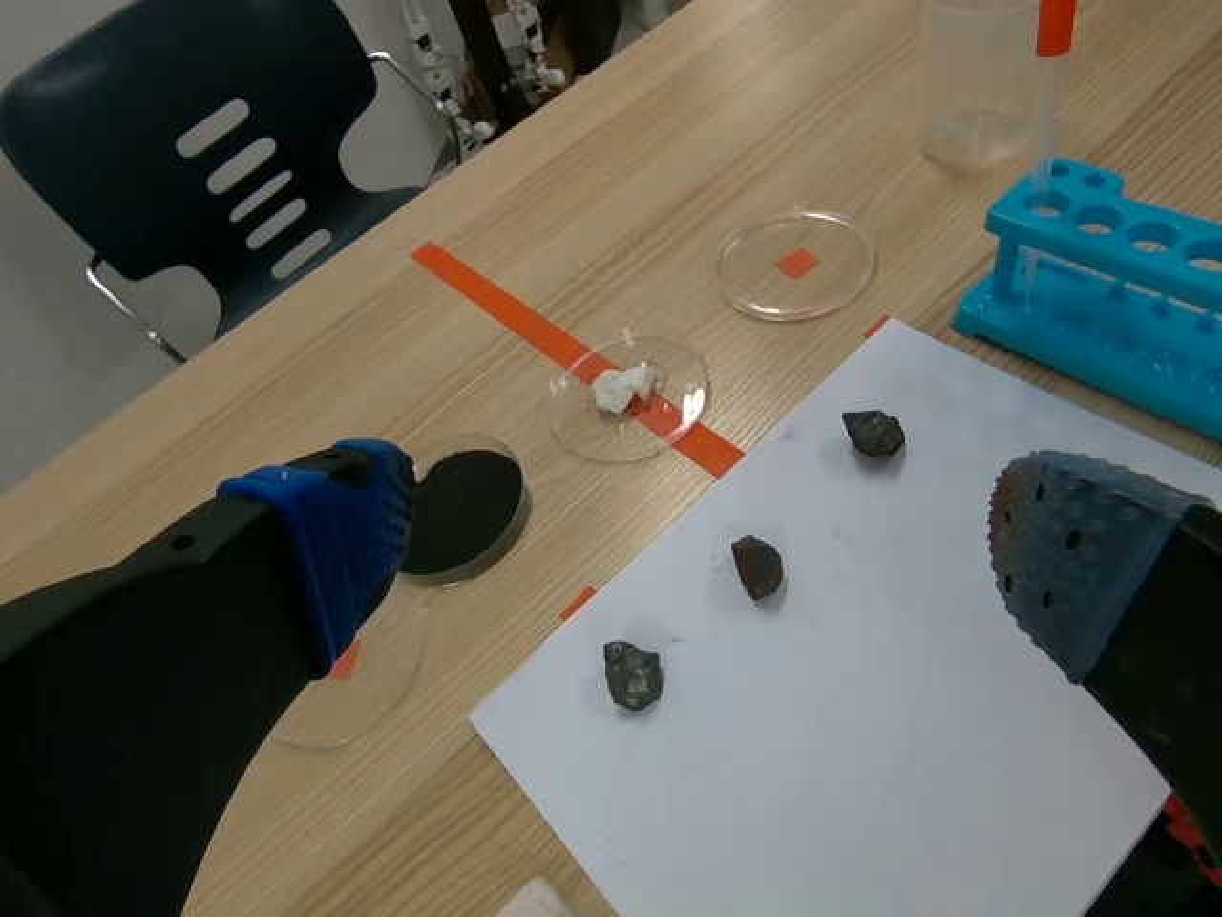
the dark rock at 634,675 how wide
2.3 centimeters
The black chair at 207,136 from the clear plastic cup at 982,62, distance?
96.0 centimeters
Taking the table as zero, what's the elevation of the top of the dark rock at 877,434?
1.8 centimeters
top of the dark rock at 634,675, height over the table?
2.1 centimeters
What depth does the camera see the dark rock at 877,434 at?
34.2 centimeters
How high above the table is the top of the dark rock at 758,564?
1.9 centimeters
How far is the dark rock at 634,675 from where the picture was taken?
30.4 centimeters
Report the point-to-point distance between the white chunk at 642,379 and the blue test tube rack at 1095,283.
22.6 centimeters
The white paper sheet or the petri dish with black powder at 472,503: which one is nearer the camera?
The white paper sheet
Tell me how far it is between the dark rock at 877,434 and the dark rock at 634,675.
15.4 centimeters
